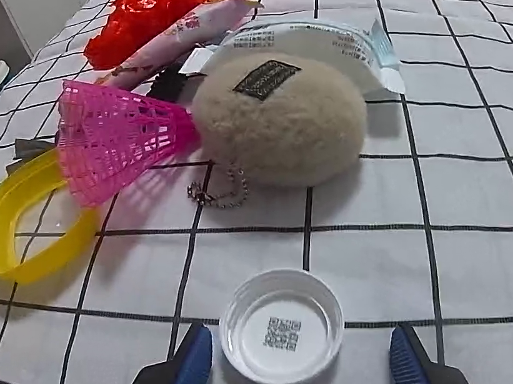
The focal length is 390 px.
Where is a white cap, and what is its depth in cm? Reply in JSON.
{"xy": [283, 321], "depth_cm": 13.2}
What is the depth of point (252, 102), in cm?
13.5
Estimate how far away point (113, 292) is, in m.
0.144
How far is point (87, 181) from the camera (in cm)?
13.9
